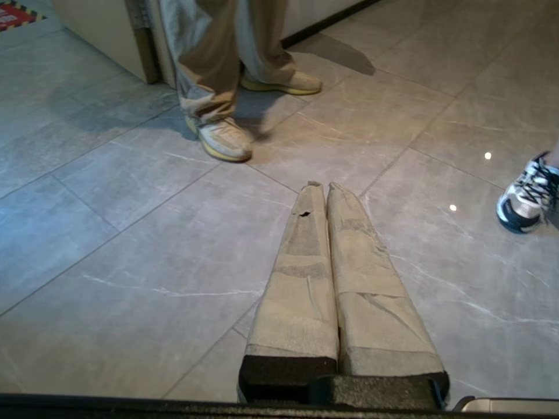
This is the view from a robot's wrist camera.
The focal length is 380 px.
Operator: Give me the range from the camera to point x=555, y=75.
Robot: 160 centimeters
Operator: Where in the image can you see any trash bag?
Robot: Can't see any trash bag
Operator: Point to any floor tiles, then give the depth in centimetres.
Robot: x=90, y=244, 97 centimeters
Operator: Estimate depth: point x=333, y=122.
Robot: 135 centimeters
